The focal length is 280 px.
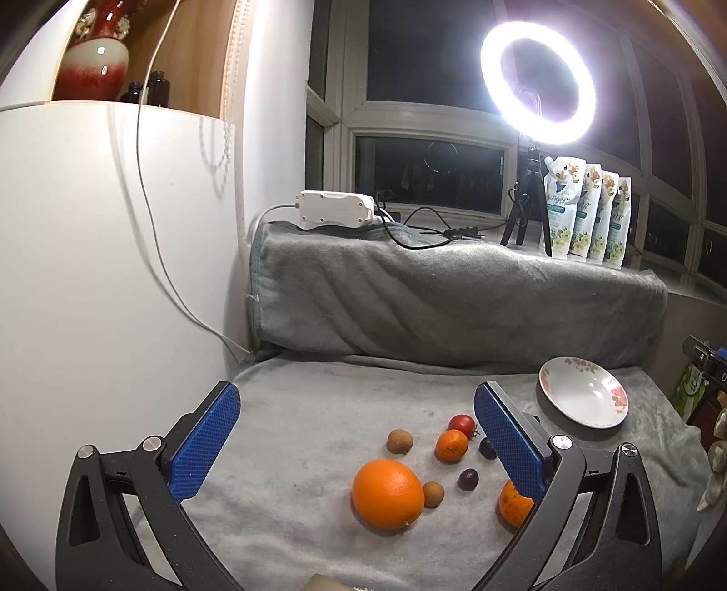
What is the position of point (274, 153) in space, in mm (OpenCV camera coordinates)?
(-161, -286, 466)

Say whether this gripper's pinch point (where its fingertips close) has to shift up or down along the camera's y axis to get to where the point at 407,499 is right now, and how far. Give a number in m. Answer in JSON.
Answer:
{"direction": "down", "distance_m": 0.133}

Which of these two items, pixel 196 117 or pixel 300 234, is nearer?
pixel 196 117

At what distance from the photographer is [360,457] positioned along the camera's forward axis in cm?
28.5

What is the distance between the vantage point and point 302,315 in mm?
433

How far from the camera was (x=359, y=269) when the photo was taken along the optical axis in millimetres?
398

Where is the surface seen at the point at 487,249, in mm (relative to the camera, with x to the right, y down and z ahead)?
(191, -78, 378)

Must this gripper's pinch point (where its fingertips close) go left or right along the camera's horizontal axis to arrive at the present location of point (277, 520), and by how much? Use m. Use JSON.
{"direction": "left", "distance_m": 0.077}

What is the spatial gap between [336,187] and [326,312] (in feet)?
2.550

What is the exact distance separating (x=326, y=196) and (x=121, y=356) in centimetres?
35.6

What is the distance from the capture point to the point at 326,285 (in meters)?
0.418

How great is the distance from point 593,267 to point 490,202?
791 millimetres

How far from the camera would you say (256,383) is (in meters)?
0.390

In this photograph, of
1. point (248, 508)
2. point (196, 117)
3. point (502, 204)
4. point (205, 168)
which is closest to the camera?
point (248, 508)

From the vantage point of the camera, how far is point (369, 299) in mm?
405

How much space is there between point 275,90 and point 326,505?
0.651 m

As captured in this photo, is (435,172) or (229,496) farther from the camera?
(435,172)

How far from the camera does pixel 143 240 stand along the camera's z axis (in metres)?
0.220

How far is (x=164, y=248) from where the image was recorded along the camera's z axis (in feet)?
0.831

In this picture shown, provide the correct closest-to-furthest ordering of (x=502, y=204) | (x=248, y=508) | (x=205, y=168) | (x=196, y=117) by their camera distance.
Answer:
(x=248, y=508) → (x=196, y=117) → (x=205, y=168) → (x=502, y=204)

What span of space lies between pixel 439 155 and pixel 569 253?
2.345 feet

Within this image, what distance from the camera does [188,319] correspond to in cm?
30.8

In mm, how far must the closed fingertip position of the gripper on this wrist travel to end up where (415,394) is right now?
286

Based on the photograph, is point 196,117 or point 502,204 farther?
point 502,204

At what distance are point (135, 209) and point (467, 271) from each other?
0.411m

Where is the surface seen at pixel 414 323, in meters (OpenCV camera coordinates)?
(0.083, 0.031, 0.407)

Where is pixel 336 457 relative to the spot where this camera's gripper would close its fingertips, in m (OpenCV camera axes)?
(-0.025, 0.142, 0.153)
